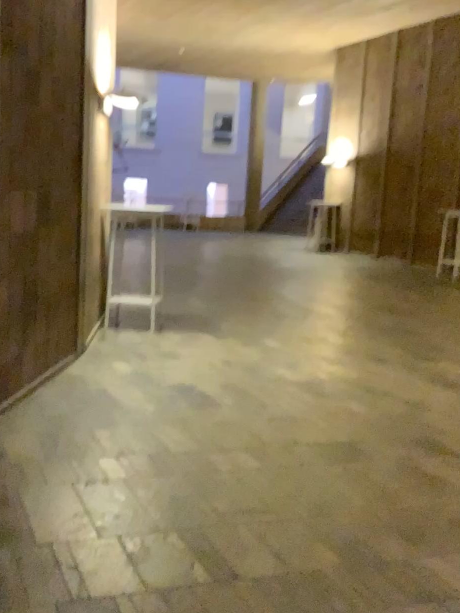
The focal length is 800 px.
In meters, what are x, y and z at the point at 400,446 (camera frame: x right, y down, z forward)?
(0.96, 0.79, 4.54)

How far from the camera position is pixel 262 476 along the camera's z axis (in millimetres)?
4021

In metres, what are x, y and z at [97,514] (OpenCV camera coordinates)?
(-0.58, 0.90, 3.44)

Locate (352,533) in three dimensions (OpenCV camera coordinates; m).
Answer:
(0.52, 0.96, 3.41)

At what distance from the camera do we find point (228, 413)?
4847mm

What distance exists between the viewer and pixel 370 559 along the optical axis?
3169 millimetres

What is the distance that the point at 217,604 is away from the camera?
274cm

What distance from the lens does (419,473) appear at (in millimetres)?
4192

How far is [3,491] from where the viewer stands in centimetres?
356

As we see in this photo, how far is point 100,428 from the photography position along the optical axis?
4.48m

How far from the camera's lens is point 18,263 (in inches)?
186

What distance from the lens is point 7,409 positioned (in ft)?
15.3
